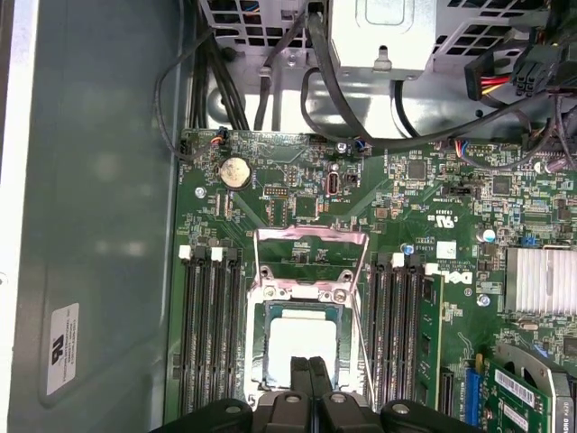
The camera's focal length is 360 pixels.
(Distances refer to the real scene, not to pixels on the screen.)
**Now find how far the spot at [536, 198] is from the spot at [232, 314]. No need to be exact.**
9in.

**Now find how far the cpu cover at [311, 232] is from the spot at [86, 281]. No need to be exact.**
5in.

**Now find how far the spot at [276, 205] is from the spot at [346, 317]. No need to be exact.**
3in.

